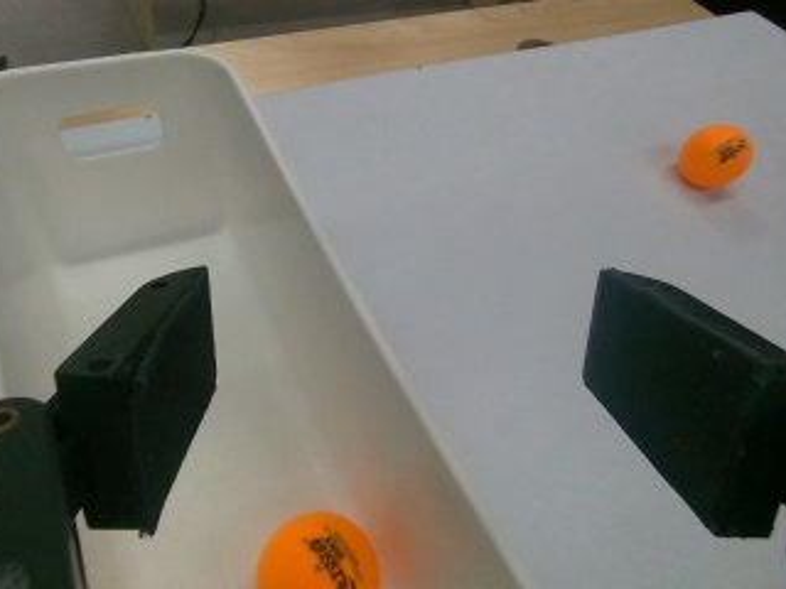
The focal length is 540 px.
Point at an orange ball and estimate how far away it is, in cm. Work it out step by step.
Pixel: (715, 153)
Opposite edges: (715, 126), (715, 187)
Span in pixels = 187 - 126 = 61 px
Actual span ≈ 3.9 cm
Distance from the camera = focal length · actual span / span in pixels = 540 · 3.9 / 61 = 34.5 cm
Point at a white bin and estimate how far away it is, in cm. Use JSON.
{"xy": [315, 440], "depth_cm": 22.6}
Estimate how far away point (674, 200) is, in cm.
35.0
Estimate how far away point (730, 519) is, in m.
0.072
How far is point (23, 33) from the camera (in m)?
1.558
